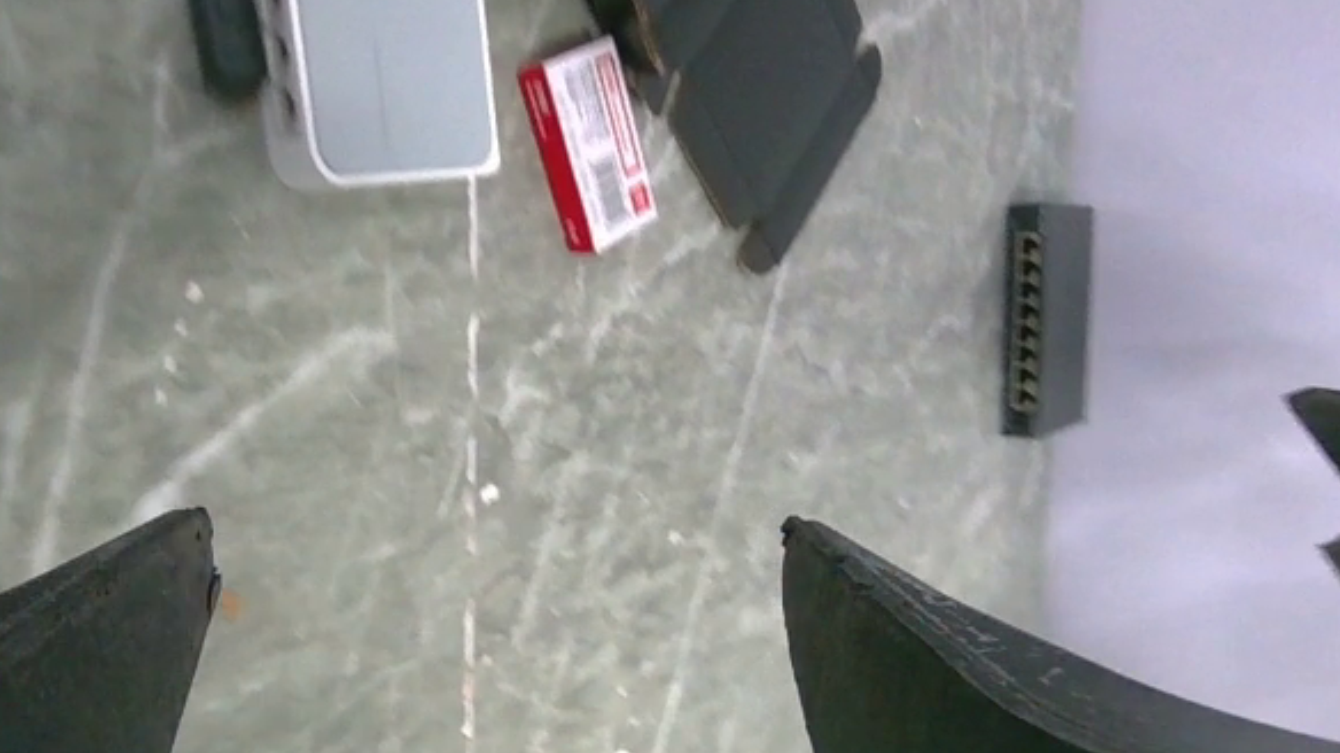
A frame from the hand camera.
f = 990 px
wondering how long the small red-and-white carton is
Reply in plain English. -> Physically, the small red-and-white carton is about 6.8cm in length.
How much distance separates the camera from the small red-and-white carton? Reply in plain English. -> The camera's distance to the small red-and-white carton comes out to 34.4cm.
